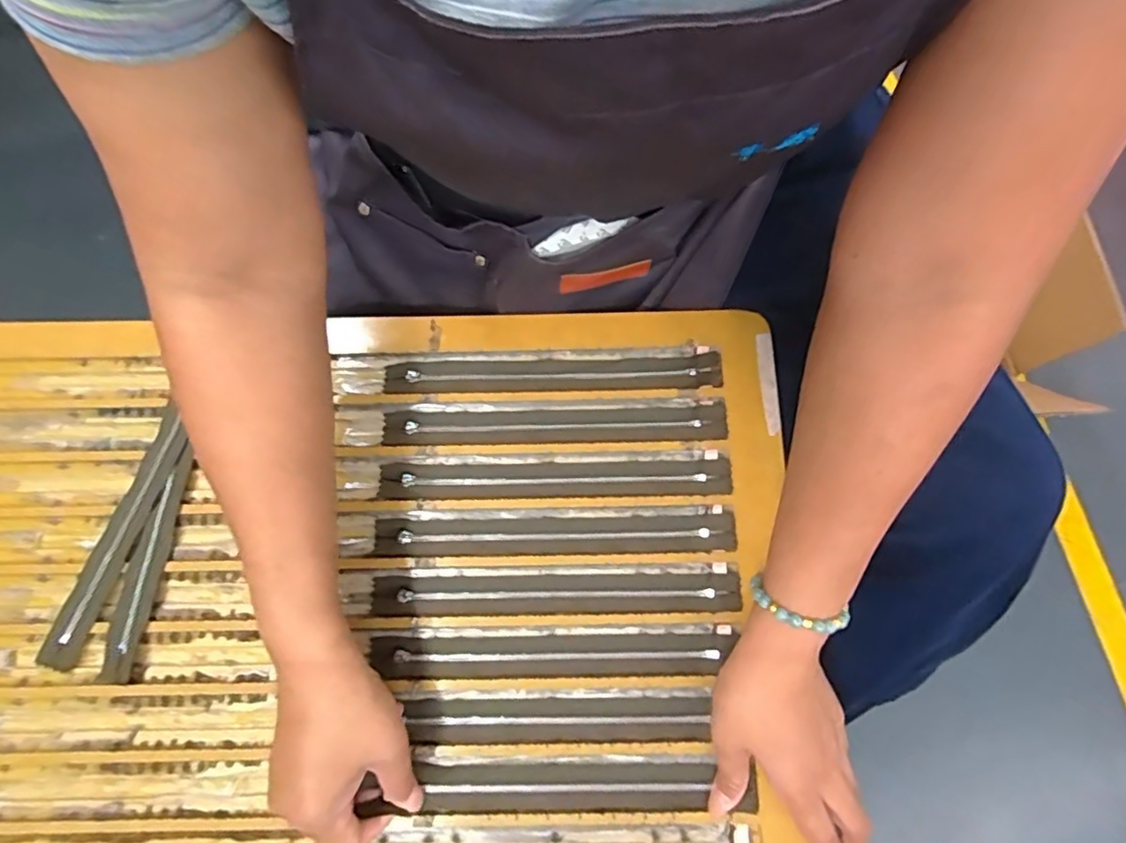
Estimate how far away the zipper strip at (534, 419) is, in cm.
45.1
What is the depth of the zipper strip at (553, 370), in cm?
46.0
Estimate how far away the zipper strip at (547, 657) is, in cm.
40.9
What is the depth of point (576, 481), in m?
0.434
